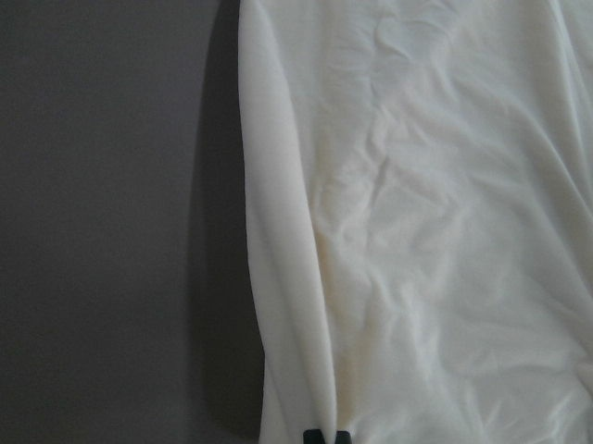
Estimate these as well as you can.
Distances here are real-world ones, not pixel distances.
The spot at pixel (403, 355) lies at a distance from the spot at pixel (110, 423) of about 137 mm.
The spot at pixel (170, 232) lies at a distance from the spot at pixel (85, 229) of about 34 mm.
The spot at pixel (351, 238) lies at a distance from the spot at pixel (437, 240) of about 52 mm.
